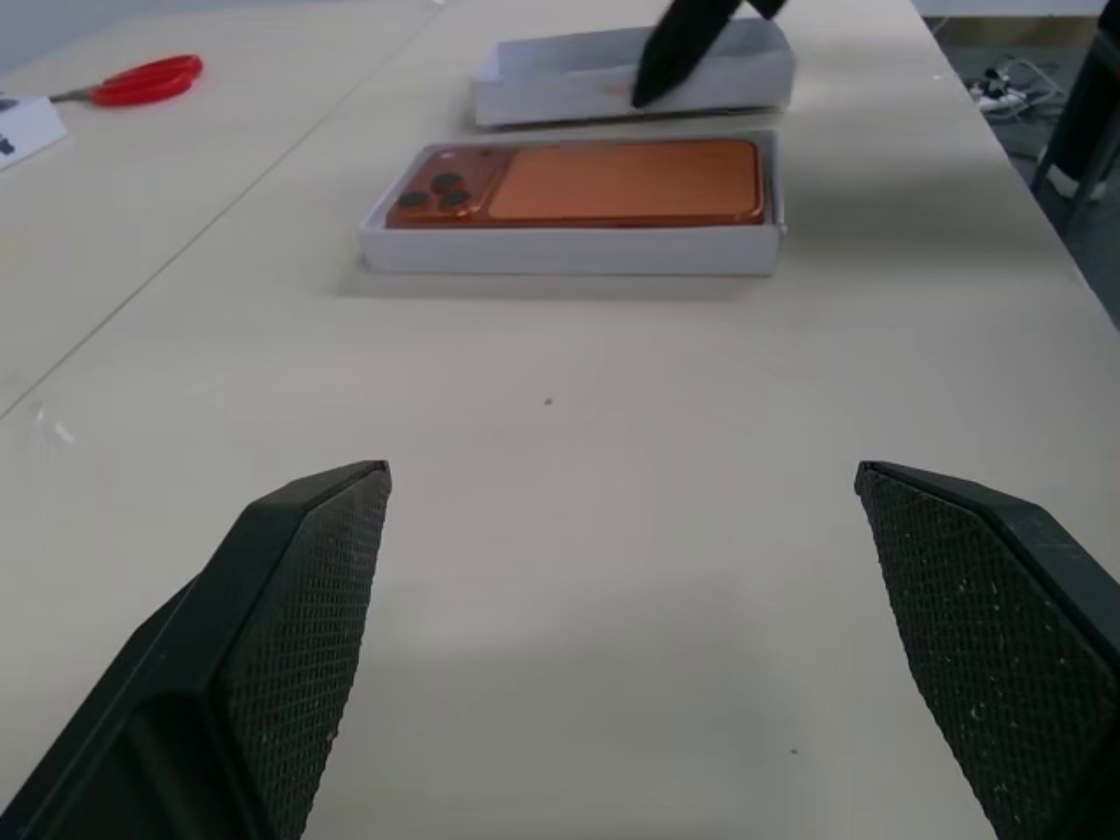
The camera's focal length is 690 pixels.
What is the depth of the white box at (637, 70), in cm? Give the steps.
Physical size ≈ 17.6 cm
Opposite edges: (474, 80), (794, 61)
Size in pixels = √((794 − 474)² + (80 − 61)²) = 321 px
Distance from the camera = focal length × physical size ÷ size in pixels = 690 × 17.6 ÷ 321 = 37.8 cm
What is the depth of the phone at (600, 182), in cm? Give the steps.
Physical size ≈ 15.7 cm
Opposite edges: (406, 184), (761, 182)
Size in pixels = √((761 − 406)² + (184 − 182)²) = 355 px
Distance from the camera = focal length × physical size ÷ size in pixels = 690 × 15.7 ÷ 355 = 30.5 cm
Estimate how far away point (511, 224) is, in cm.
27.9
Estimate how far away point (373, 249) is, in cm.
29.9
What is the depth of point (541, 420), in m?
0.221
